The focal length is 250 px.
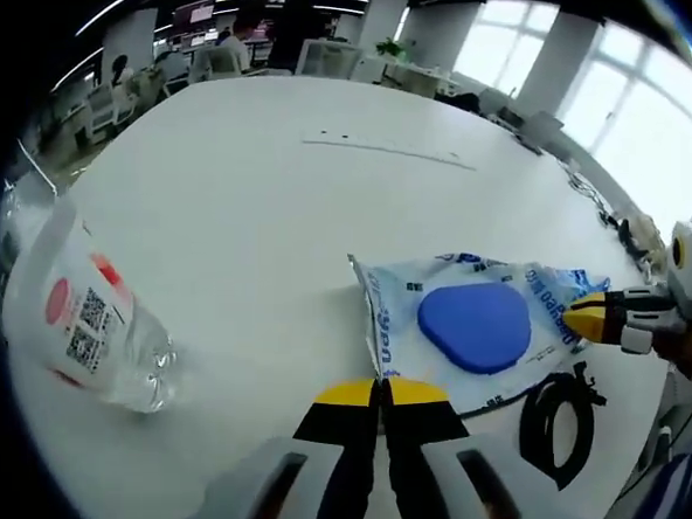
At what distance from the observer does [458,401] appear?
124 mm

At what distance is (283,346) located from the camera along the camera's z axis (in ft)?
0.462

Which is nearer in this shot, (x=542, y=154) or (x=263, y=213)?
(x=263, y=213)

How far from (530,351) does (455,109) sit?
930mm

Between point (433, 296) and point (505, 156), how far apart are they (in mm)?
573

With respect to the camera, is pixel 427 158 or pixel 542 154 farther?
pixel 542 154

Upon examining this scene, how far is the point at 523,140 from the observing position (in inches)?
28.65

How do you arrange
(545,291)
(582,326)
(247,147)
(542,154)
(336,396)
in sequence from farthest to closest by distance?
(542,154) → (247,147) → (545,291) → (582,326) → (336,396)

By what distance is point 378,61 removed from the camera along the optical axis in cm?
220.5

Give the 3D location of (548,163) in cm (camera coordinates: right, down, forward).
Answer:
(81.9, -42.3, 71.0)

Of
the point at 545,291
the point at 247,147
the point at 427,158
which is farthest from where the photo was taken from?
the point at 427,158

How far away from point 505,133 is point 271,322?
107.4 centimetres

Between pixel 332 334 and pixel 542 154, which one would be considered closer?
pixel 332 334

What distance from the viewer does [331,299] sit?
0.168 meters

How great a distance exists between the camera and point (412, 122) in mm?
470

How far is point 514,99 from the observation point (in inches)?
78.39

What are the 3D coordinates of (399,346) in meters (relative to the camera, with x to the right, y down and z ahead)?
(0.033, 0.054, 0.145)

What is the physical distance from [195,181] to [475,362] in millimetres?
311

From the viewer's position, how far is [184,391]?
10.9 cm

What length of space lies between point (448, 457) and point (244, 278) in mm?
161

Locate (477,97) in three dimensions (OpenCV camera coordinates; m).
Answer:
(1.230, -1.637, 1.803)

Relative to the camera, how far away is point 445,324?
0.153 meters

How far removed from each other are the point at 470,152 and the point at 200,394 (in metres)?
0.555
